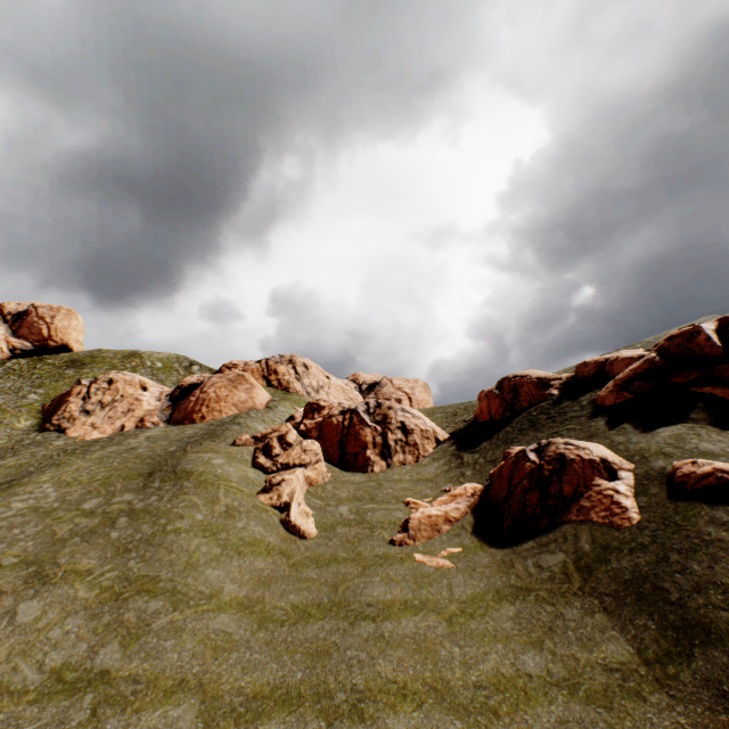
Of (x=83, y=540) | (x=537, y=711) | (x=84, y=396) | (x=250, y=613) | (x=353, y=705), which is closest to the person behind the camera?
(x=537, y=711)

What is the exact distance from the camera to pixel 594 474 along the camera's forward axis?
14516mm

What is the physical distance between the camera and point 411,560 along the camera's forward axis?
48.1ft

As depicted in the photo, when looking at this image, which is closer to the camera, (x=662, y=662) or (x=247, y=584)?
(x=662, y=662)

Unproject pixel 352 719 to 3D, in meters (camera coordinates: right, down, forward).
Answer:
(-0.27, 8.09, 8.31)

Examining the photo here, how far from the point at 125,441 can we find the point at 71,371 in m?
32.1

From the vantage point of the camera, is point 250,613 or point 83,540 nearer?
point 250,613

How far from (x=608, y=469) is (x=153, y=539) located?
19071 millimetres

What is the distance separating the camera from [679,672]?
7.80 meters

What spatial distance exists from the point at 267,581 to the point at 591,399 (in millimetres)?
19853

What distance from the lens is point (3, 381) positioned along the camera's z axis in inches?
1882

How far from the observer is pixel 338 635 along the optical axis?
11023 mm

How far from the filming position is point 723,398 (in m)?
16.0

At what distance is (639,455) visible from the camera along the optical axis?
48.3 ft

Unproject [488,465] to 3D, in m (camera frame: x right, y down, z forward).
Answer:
(7.63, 6.22, 22.50)

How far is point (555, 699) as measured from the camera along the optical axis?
8.08 m

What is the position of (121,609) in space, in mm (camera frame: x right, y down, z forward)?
(-8225, 8302, 12328)

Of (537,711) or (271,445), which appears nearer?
(537,711)

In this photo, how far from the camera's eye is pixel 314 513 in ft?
65.5

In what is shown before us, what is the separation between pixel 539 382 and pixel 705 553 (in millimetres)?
18616

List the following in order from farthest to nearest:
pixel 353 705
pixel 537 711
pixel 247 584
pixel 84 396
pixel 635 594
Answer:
pixel 84 396 → pixel 247 584 → pixel 635 594 → pixel 353 705 → pixel 537 711

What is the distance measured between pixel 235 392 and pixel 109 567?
21632 mm

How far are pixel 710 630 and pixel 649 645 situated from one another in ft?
4.22
